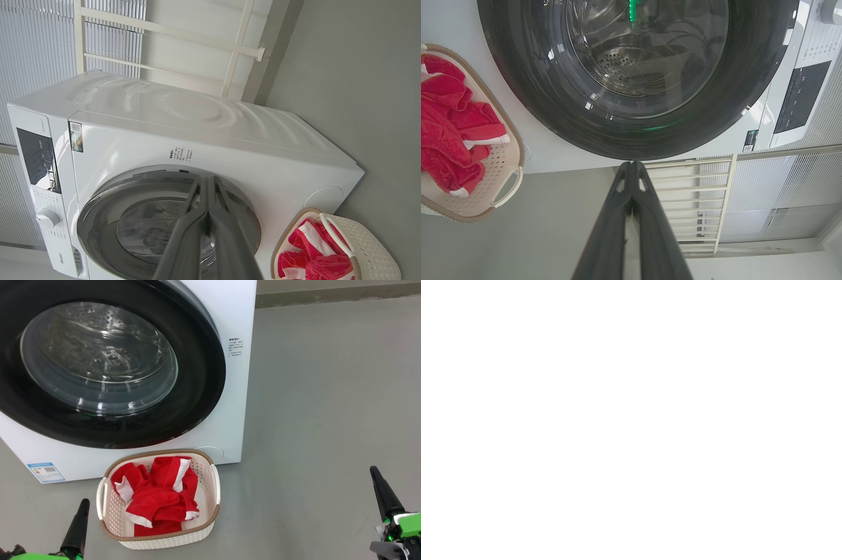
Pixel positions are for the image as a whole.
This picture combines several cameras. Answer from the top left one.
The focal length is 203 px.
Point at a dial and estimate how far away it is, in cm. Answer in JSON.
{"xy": [46, 217], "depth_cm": 52.7}
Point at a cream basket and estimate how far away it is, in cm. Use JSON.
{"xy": [380, 261], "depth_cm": 39.1}
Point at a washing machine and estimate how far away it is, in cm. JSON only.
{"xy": [206, 136], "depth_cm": 46.8}
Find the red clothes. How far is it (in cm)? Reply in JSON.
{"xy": [318, 261], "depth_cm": 44.9}
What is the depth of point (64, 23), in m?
1.191
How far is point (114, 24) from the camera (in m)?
1.190
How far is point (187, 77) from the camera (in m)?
1.372
